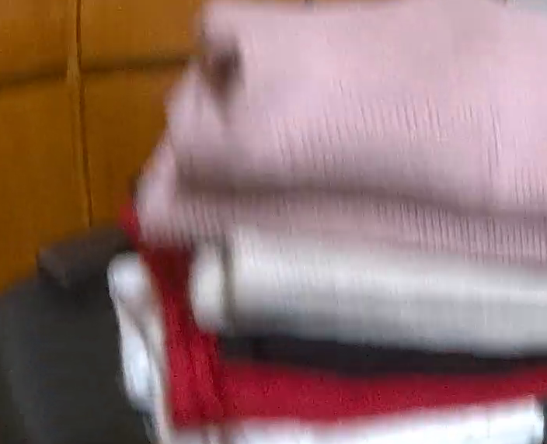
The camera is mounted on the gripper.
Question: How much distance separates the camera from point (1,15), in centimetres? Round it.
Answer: 45 centimetres

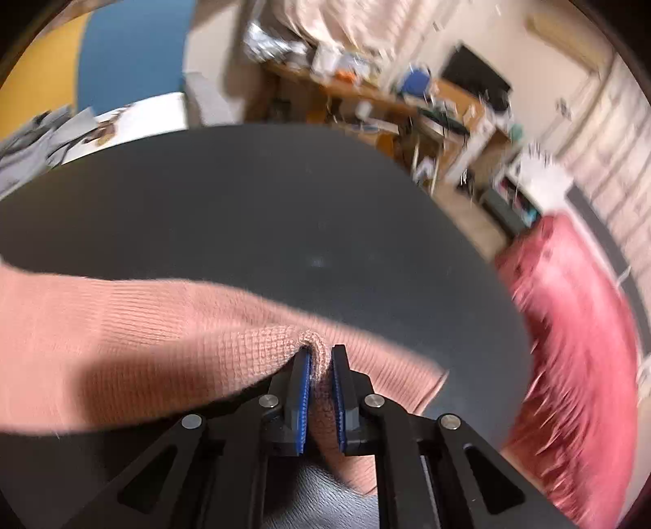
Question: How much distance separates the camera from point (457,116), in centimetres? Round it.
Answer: 104 centimetres

